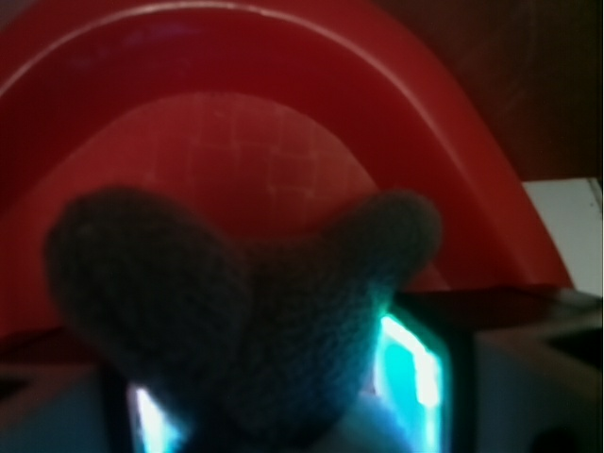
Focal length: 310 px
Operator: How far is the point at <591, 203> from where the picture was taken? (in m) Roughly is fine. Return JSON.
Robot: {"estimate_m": 0.09}
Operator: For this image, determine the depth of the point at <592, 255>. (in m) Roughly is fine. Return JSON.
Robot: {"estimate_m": 0.09}
